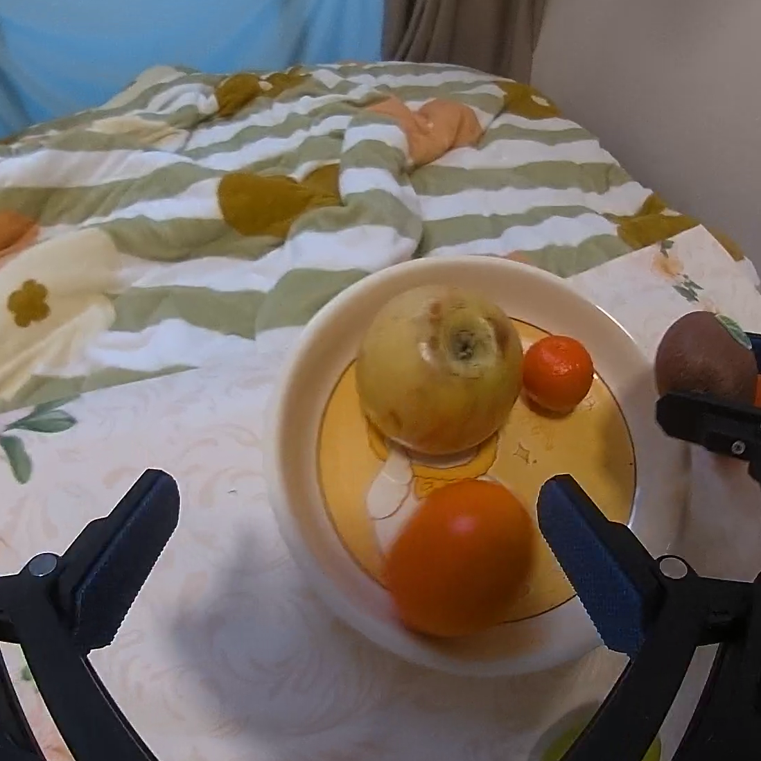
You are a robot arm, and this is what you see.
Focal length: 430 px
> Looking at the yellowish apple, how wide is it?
67mm
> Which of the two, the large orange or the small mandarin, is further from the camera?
the small mandarin
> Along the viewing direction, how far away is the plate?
182mm
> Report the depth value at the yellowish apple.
151mm
